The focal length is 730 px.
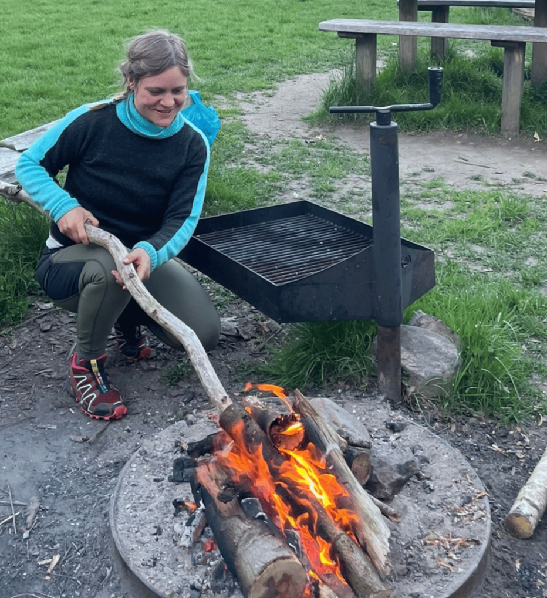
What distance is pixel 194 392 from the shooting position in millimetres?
3355

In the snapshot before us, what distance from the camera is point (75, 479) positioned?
111 inches

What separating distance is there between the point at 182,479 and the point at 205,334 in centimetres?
100

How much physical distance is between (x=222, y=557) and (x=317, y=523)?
31cm

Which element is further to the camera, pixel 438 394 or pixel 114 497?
pixel 438 394

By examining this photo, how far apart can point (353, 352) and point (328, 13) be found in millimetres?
11456

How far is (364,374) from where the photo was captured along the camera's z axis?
3219mm

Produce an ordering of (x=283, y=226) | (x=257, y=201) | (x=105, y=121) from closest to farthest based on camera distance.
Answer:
1. (x=105, y=121)
2. (x=283, y=226)
3. (x=257, y=201)

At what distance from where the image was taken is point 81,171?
3.16m

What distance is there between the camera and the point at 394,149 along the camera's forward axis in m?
2.59

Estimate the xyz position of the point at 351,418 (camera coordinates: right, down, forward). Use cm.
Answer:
(27, 42, 258)

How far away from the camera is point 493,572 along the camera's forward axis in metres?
2.35

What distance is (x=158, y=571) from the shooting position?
2136 millimetres

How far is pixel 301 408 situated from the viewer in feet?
7.82

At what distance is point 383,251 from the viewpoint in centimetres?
272

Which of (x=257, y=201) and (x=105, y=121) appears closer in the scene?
(x=105, y=121)

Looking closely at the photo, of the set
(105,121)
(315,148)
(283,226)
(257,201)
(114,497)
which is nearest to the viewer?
(114,497)

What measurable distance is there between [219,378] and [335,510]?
145cm

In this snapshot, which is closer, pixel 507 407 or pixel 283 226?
pixel 507 407

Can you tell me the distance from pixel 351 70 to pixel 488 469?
227 inches

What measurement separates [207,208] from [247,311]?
1401mm

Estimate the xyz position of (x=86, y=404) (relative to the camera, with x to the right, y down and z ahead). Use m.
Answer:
(-0.82, 0.46, 3.20)

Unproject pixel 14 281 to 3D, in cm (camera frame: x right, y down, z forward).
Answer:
(-143, -10, 405)
